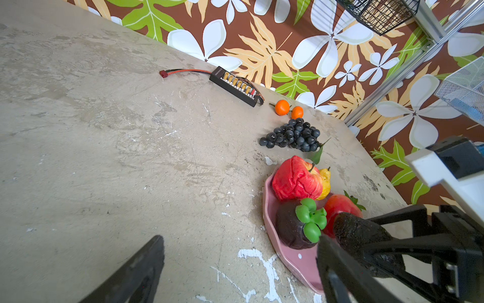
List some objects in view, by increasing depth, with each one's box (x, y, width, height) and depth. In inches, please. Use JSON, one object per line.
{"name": "pink plate", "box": [262, 169, 70, 125], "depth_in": 9.3}
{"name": "red apple", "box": [272, 156, 52, 47], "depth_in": 9.9}
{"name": "red tomato", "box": [323, 194, 39, 44], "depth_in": 11.4}
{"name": "black charging board", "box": [209, 66, 54, 41], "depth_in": 17.4}
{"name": "small orange fruit", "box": [275, 99, 15, 17], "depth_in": 19.3}
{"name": "small orange fruit", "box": [291, 106, 13, 13], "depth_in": 20.1}

